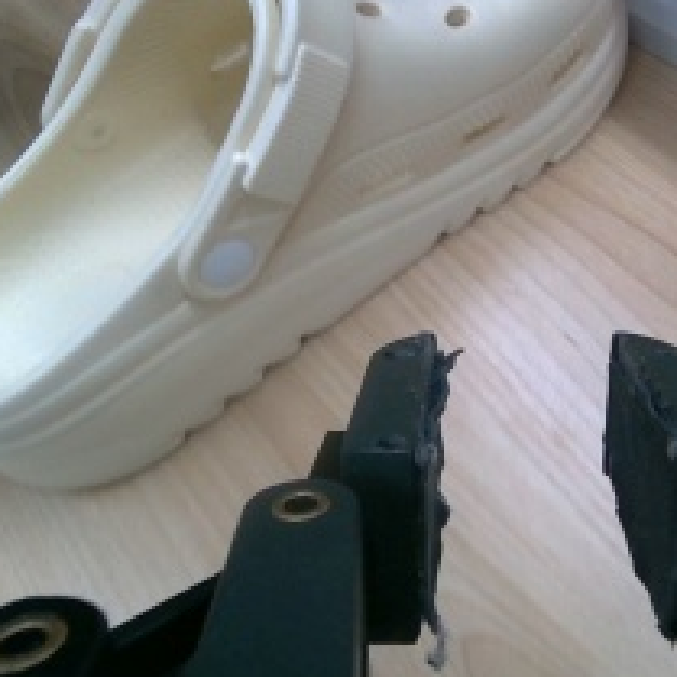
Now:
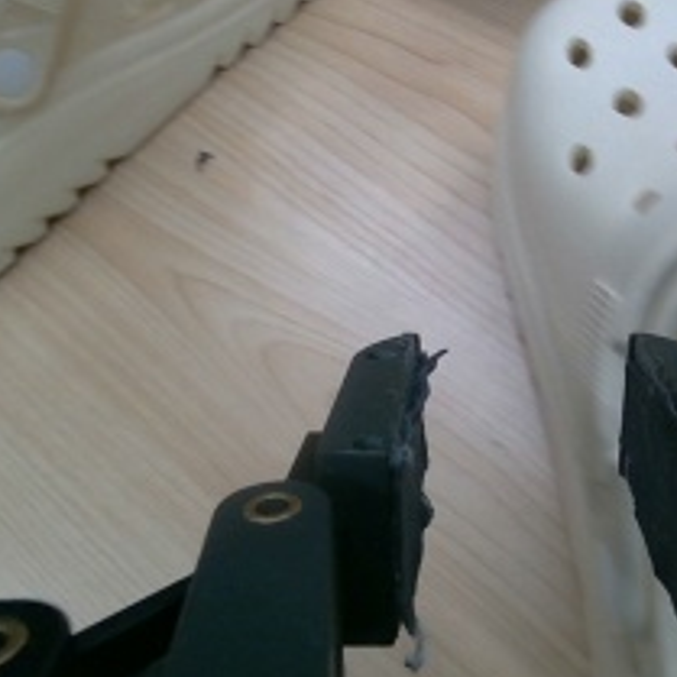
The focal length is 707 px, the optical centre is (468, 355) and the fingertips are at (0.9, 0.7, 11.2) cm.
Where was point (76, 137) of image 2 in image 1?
[276, 318]
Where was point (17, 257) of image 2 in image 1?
[186, 439]
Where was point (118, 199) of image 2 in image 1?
[302, 378]
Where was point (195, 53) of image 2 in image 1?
[423, 224]
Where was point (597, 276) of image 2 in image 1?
out of view
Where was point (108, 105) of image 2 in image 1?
[318, 282]
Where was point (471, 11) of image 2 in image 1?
out of view
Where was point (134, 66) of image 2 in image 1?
[356, 240]
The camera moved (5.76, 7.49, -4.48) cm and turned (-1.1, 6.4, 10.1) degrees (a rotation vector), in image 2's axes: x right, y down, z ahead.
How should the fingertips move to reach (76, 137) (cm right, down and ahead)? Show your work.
In image 1: (276, 318)
Lens distortion: small
Without the rotation = (276, 318) rotated by (1.1, -6.4, -10.1) degrees = (183, 345)
Disparity in y = 345 - 137 = 208 px
Pixels from centre = 345 - 355 = -10 px
Depth = (focal length * move down - pixels from centre * move ahead) / disparity = (707 * 7.49 - (-10) * (-4.48)) / 208 = (5295.43 - 44.8) / 208 = 5250.63 / 208 = 25.2 cm
Right of the camera: about -14.1 cm
Down from the camera: about -7.9 cm
Offset = (right, down, depth) - fingertips = (-14.1, -7.9, 25.2) - (0.9, 0.7, 11.2) = (-15.0, -8.6, 14.0) cm
Would closing now pinch that exact spot? no
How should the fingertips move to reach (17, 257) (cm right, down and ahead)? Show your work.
In image 1: (186, 439)
Lens distortion: small
Without the rotation = (186, 439) rotated by (1.1, -6.4, -10.1) degrees = (111, 487)
Disparity in y = 487 - 257 = 230 px
Pixels from centre = 487 - 355 = 132 px
Depth = (focal length * move down - pixels from centre * move ahead) / disparity = (707 * 7.49 - 132 * (-4.48)) / 230 = (5295.43 - (-591.36)) / 230 = 5886.79 / 230 = 25.6 cm
Right of the camera: about -16.5 cm
Down from the camera: about -3.6 cm
Offset = (right, down, depth) - fingertips = (-16.5, -3.6, 25.6) - (0.9, 0.7, 11.2) = (-17.4, -4.3, 14.4) cm
Would closing now pinch that exact spot? no
